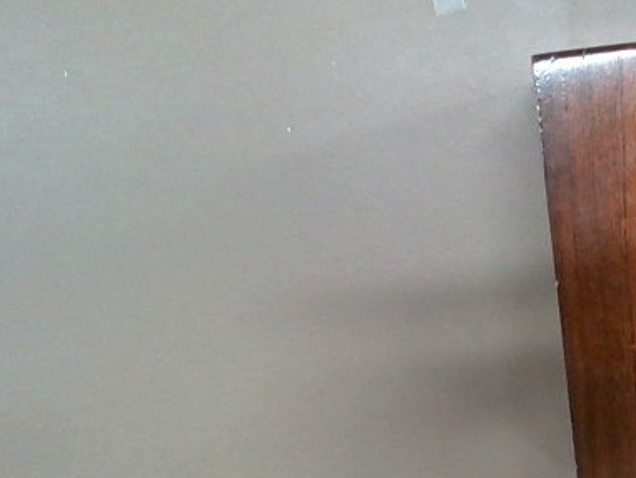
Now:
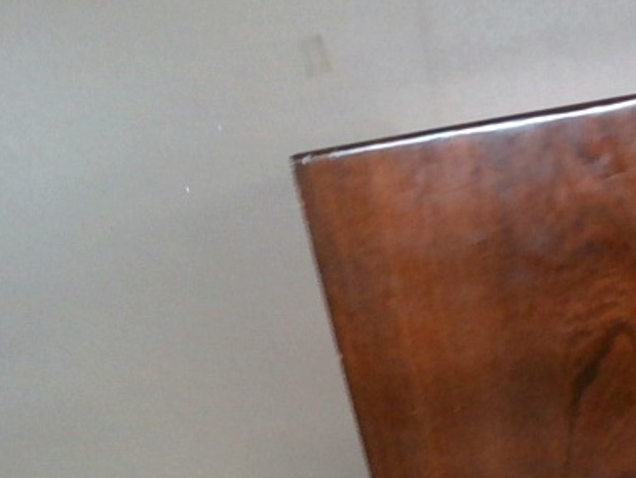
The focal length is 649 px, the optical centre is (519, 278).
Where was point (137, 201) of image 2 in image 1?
[230, 141]
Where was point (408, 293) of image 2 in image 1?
out of view
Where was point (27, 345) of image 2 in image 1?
[81, 299]
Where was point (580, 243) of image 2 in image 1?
out of view
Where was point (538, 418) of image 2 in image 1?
out of view
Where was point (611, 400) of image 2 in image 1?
out of view
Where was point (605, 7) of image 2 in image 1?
out of view
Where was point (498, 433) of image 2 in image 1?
out of view
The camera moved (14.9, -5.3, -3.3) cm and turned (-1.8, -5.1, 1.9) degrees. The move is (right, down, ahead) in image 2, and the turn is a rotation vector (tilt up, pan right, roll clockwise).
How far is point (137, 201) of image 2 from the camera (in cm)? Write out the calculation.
In image 1: (230, 141)
Lens distortion: small
With the camera's turn undone = (230, 141) rotated by (1.8, 5.1, -1.9) degrees = (291, 133)
Parallax in x = 291 - 137 = 154 px
Pixels from centre = 291 - 519 = -228 px
Depth = (focal length · move right - pixels from centre · move ahead) / parallax = (649 · 14.9 - (-228) · (-3.3)) / 154 = (9670.1 - 752.4) / 154 = 8917.7 / 154 = 57.9 cm
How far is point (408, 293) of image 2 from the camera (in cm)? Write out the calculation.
In image 1: out of view, so can't triangulate
Depth by eye ≈ 34.7 cm
